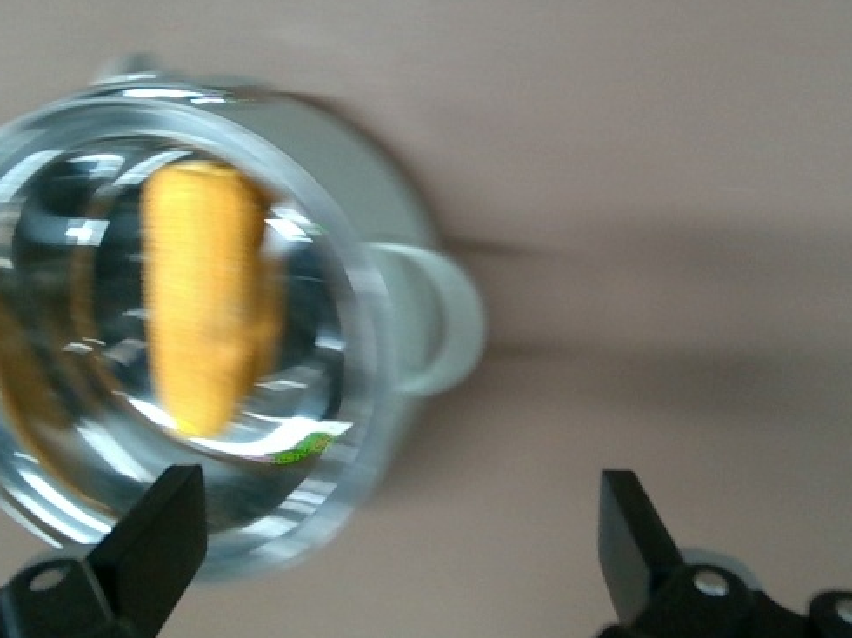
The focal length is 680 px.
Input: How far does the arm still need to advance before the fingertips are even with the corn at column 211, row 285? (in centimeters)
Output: 19.5cm
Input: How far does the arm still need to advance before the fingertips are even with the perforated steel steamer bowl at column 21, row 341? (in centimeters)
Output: 19.7cm
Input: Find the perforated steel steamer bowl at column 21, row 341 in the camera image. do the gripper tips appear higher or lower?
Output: lower
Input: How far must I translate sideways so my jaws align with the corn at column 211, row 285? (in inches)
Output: 4.5in to the left
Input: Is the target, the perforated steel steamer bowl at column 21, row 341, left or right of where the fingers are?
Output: left
